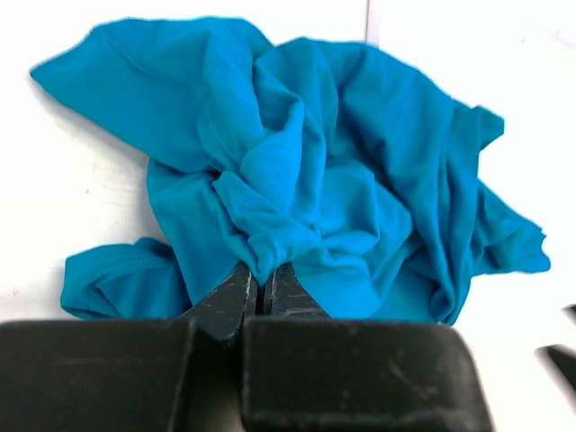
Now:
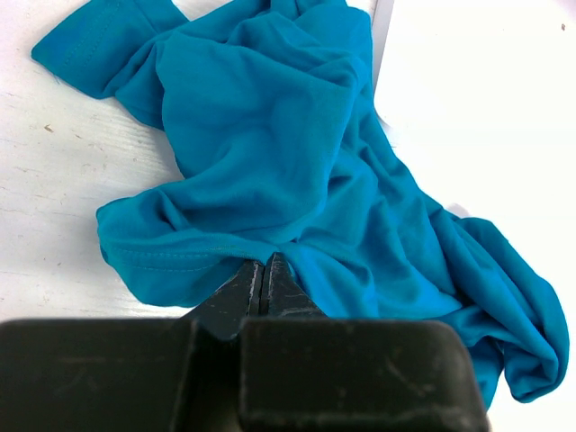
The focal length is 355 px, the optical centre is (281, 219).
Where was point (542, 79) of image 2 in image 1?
[512, 90]
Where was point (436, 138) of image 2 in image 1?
hidden
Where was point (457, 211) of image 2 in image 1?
hidden
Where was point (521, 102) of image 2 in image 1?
[499, 108]
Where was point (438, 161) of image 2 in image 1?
hidden
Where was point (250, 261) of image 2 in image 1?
on the gripper
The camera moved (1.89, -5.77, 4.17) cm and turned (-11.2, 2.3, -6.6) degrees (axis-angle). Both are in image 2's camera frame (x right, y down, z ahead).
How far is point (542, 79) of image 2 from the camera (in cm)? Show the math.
Same point in image 1: (512, 90)
Lens distortion: small
With the camera's turn undone = (512, 90) rotated by (11.2, -2.3, 6.6) degrees = (529, 39)
Disparity in y = 39 - 79 = -40 px
Pixels from centre = 39 - 219 = -180 px
Depth = (focal length * move down - pixels from centre * move ahead) / disparity = (355 * (-5.77) - (-180) * 4.17) / (-40) = (-2048.35 - (-750.6)) / (-40) = -1297.75 / (-40) = 32.4 cm
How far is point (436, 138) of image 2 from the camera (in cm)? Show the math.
Same point in image 1: hidden, so can't triangulate
Depth by eye ≈ 28.0 cm
